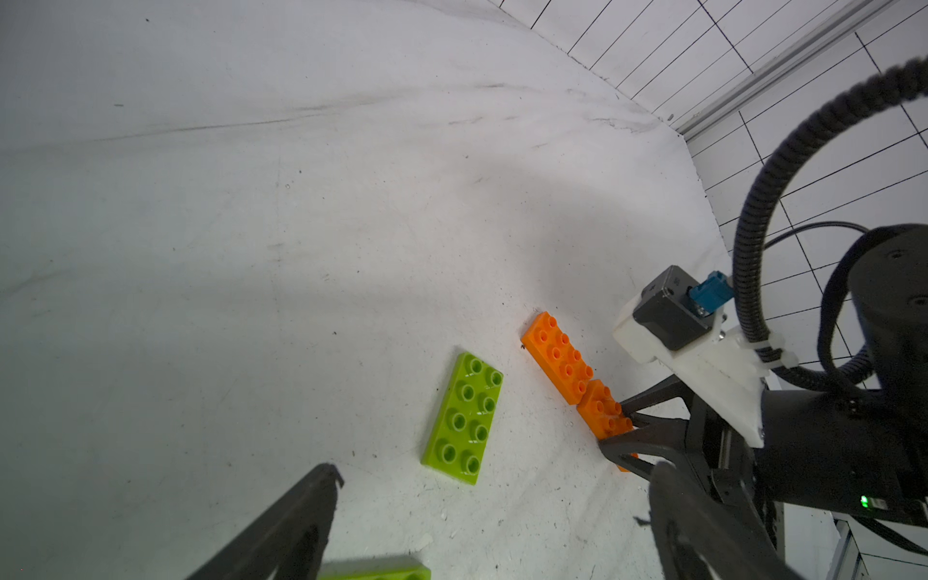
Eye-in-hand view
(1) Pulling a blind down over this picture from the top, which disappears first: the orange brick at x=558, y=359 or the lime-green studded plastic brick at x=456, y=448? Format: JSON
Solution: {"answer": "the orange brick"}
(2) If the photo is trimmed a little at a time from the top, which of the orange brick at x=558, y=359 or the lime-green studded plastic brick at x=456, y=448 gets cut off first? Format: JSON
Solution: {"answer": "the orange brick"}
